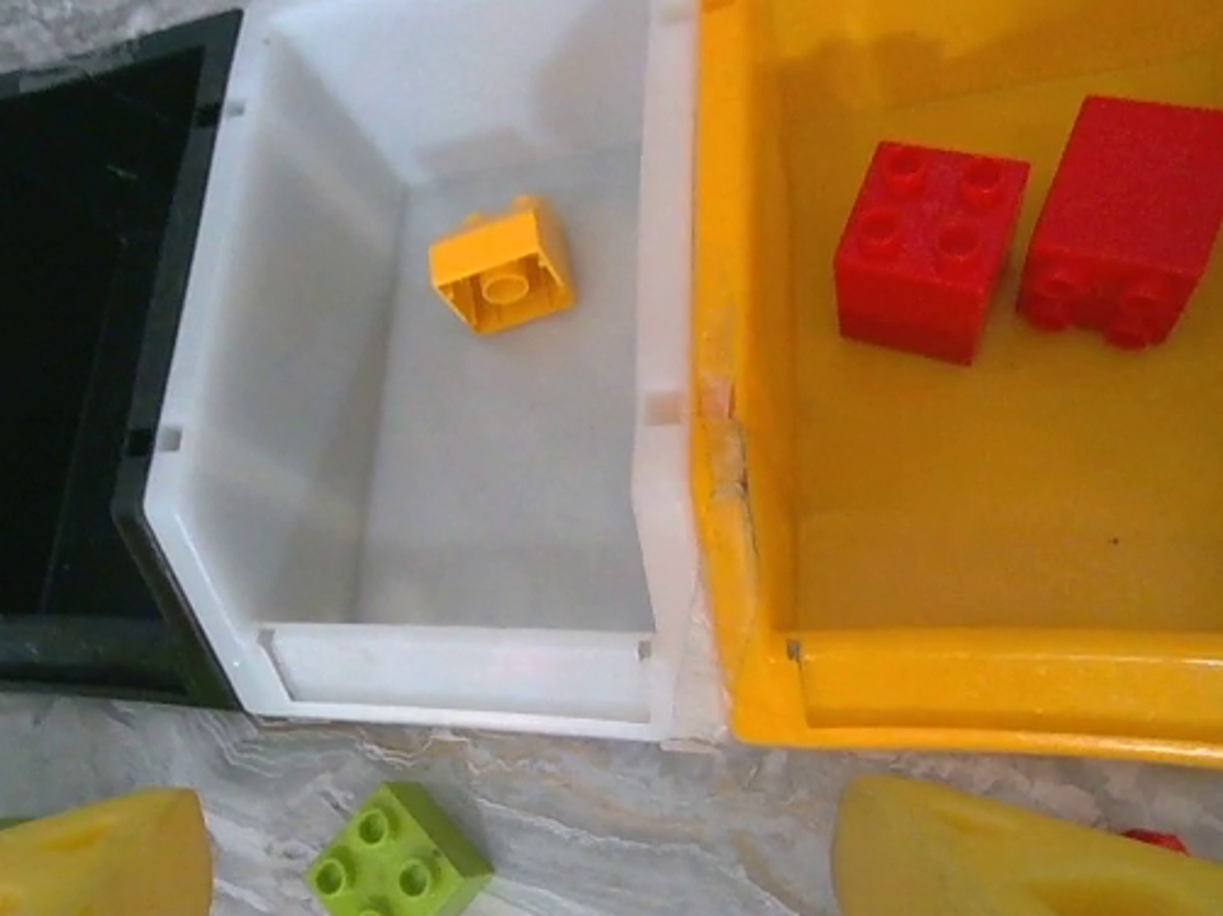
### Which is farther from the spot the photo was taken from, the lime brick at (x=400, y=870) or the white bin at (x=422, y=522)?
My answer is the white bin.

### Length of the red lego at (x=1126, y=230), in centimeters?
I make the red lego at (x=1126, y=230) about 4.7 cm.

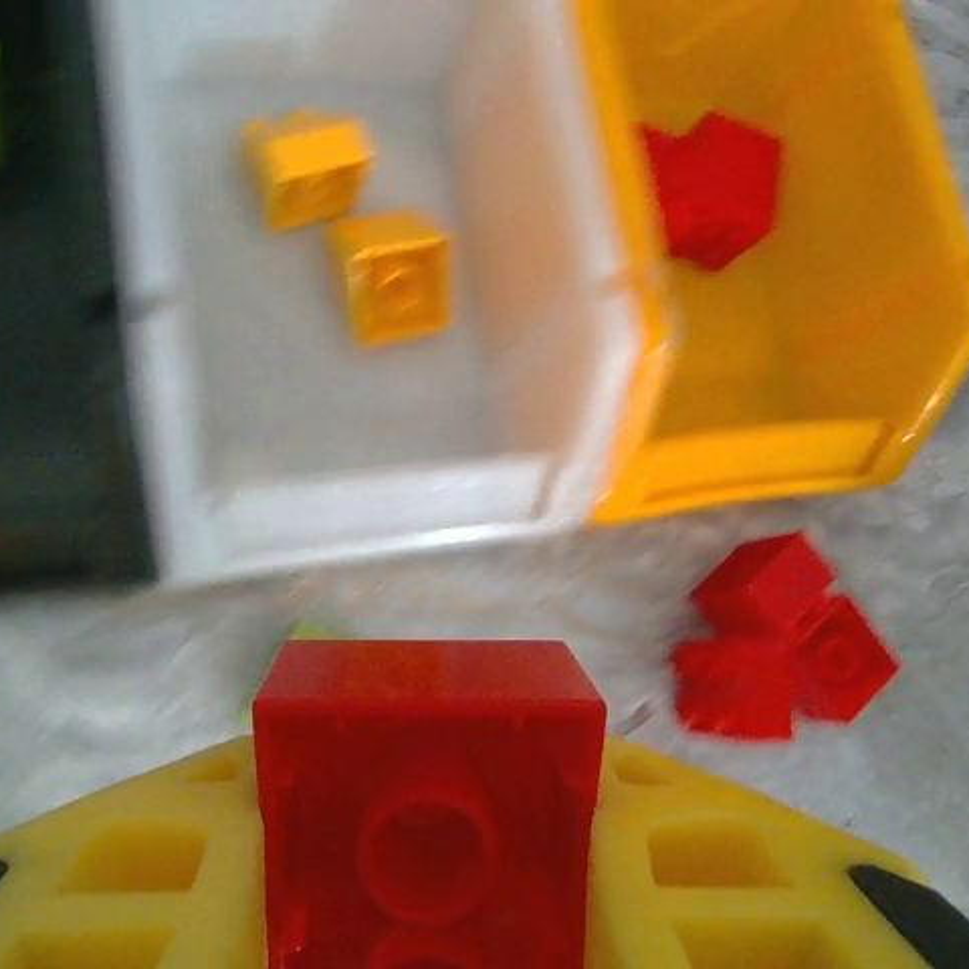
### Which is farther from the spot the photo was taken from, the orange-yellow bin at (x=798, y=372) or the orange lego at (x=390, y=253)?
My answer is the orange-yellow bin.

